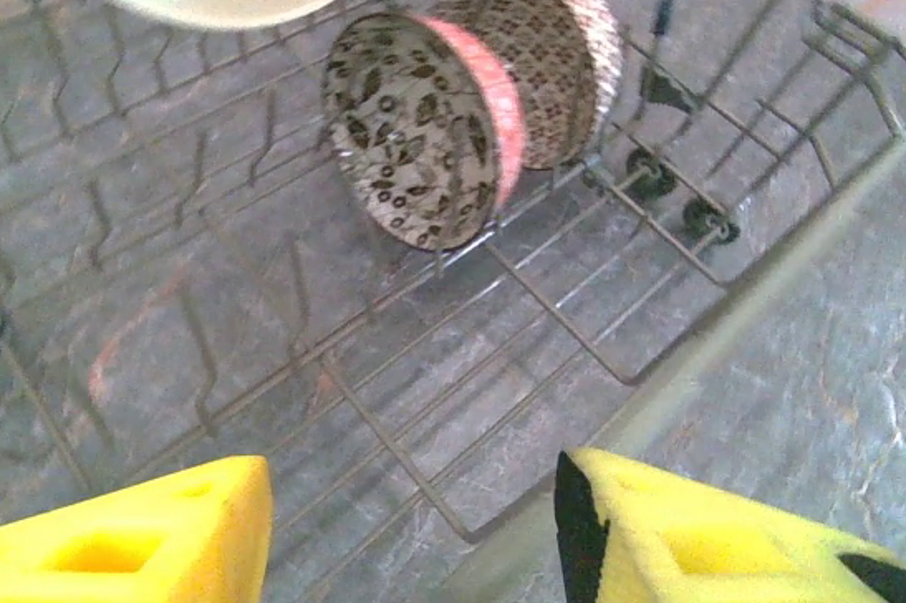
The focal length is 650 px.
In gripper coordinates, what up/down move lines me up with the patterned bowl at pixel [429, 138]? 3 centimeters down
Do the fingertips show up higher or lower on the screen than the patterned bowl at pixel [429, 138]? lower
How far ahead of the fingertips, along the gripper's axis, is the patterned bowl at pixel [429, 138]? 28 centimeters
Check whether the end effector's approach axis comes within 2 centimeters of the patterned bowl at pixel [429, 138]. no
